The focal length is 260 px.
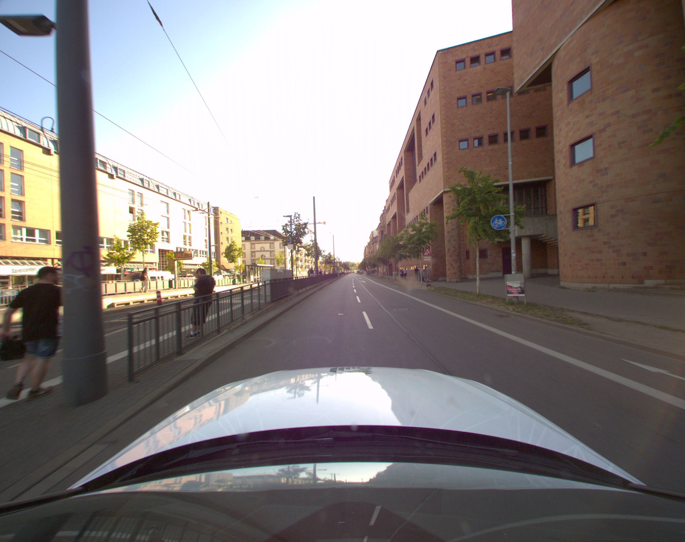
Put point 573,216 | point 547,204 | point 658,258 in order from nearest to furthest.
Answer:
1. point 658,258
2. point 573,216
3. point 547,204

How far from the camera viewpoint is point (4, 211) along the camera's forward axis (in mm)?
26615

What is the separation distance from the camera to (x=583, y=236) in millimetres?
12983

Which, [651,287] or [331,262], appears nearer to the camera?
[651,287]

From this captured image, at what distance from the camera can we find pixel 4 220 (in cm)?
2641

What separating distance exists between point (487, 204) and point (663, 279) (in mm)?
7578

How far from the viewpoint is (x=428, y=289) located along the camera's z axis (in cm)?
1954

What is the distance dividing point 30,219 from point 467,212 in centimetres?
4427

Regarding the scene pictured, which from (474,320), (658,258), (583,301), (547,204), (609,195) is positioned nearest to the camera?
(474,320)

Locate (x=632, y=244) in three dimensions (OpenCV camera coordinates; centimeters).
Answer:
(1269, -108, 1142)

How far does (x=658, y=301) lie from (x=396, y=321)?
9.27 metres

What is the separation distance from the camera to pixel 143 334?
3.82 meters

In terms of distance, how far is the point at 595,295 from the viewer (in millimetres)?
11257

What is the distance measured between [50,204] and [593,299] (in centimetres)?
5027

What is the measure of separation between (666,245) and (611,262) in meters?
1.76

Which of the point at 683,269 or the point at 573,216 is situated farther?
the point at 573,216

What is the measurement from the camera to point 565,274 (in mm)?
14313

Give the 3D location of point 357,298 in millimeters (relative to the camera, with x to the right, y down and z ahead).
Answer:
(581, 1623, 14333)

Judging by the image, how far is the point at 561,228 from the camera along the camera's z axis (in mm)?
14526

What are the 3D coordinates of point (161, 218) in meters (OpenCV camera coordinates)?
(-36.75, -9.87, 50.61)

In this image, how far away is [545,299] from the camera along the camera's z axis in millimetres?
10854

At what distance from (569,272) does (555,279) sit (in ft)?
17.4

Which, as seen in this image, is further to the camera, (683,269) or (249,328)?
(683,269)
